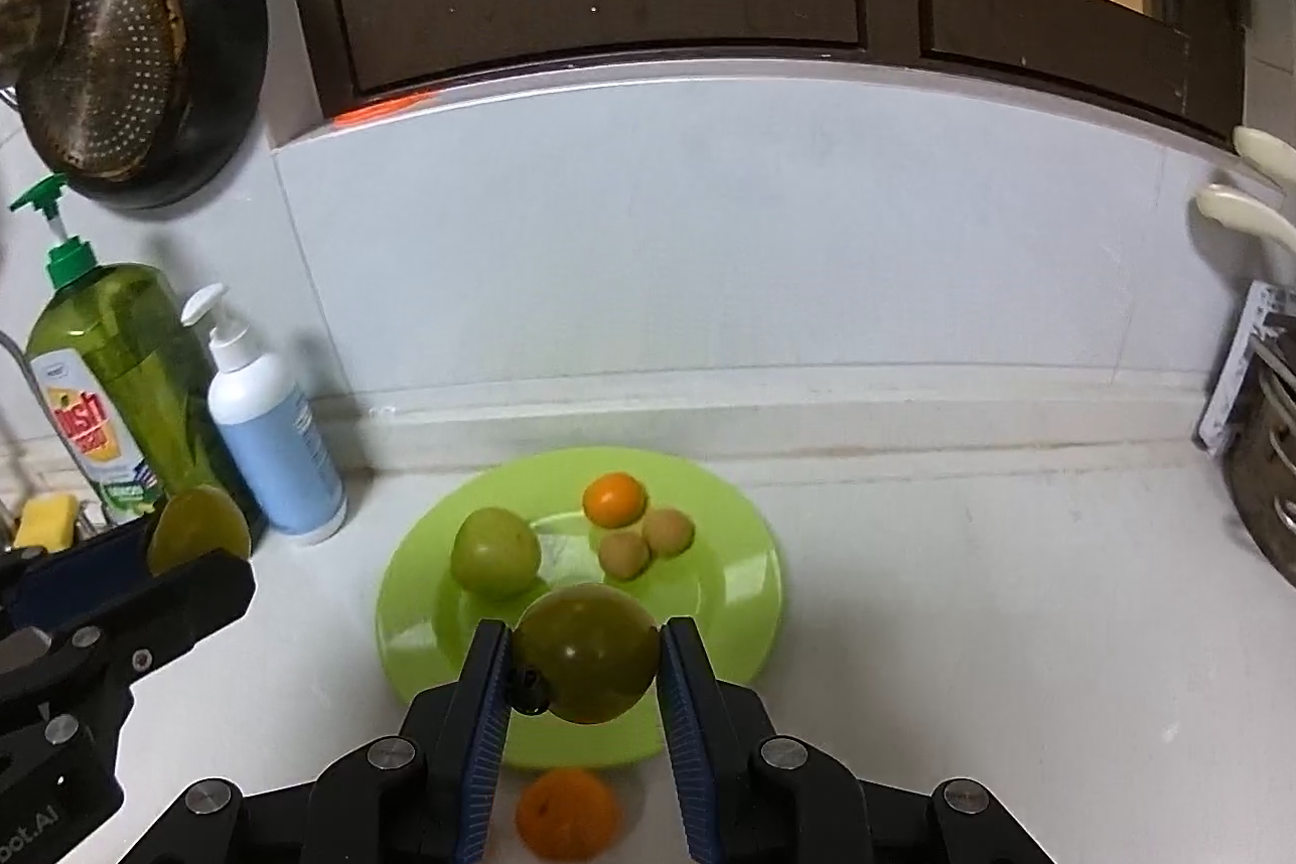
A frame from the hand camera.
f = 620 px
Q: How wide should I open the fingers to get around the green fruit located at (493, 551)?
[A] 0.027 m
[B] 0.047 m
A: [B] 0.047 m
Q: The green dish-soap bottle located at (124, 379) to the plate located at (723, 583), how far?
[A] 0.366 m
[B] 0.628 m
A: [A] 0.366 m
